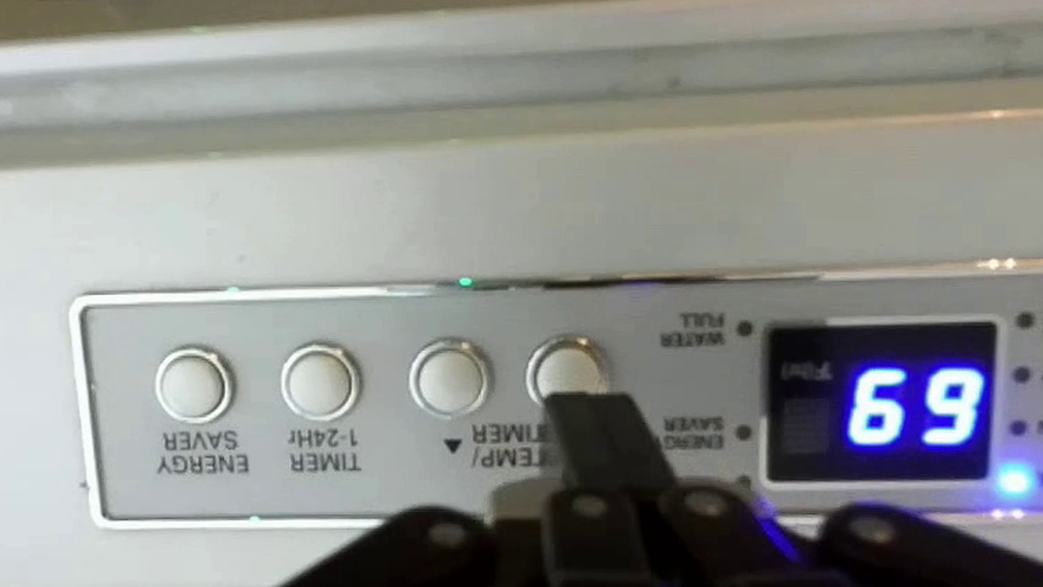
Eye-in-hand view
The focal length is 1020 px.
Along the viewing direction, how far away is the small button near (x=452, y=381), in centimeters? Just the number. 19.8
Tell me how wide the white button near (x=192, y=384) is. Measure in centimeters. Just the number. 1.6
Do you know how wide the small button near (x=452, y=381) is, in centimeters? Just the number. 1.5
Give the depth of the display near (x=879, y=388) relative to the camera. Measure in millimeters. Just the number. 190
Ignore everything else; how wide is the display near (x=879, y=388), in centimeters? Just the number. 4.0
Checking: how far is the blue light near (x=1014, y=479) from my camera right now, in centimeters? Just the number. 19.0
